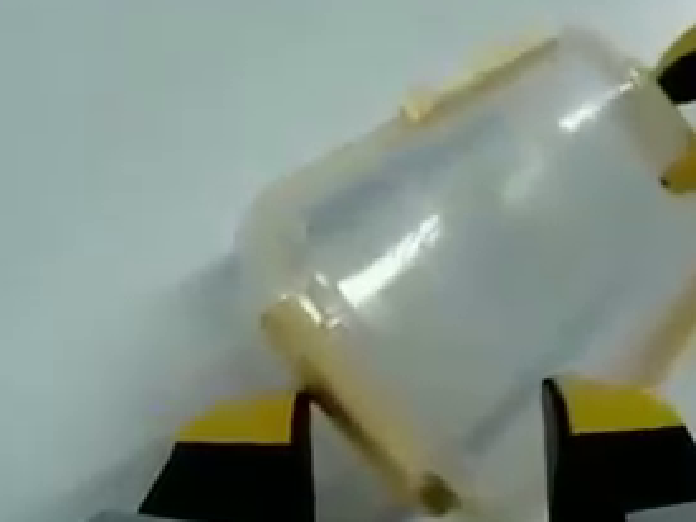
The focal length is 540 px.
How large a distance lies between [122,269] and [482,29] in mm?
221

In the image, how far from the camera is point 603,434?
0.085 m

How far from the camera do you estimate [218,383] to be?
17.9 centimetres

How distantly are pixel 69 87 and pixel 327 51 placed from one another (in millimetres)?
117

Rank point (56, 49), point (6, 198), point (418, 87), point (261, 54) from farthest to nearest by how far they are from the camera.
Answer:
1. point (418, 87)
2. point (261, 54)
3. point (56, 49)
4. point (6, 198)

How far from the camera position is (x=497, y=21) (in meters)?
0.276

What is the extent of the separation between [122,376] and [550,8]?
312mm

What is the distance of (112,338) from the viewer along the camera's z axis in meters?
0.171

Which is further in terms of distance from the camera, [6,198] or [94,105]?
[94,105]

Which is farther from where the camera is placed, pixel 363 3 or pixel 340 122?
pixel 363 3

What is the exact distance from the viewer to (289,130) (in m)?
0.214

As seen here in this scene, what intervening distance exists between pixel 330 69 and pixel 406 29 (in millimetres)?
53

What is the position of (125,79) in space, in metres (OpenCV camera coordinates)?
(-0.093, -0.068, 0.196)

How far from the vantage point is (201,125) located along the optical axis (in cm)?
20.2

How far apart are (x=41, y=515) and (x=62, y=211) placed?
0.107 m

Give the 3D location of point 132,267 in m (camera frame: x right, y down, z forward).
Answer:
(-0.076, 0.005, 0.180)

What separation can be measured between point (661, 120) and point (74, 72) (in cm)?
23.9

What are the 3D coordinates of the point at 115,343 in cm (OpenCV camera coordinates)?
(-7.9, 3.1, 17.1)

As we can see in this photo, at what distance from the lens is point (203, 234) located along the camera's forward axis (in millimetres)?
192

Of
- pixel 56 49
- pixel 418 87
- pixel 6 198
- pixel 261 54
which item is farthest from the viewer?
pixel 418 87

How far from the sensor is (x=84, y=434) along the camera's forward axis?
0.158 meters

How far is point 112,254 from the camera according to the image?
0.586ft

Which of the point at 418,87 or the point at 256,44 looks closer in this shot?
the point at 256,44
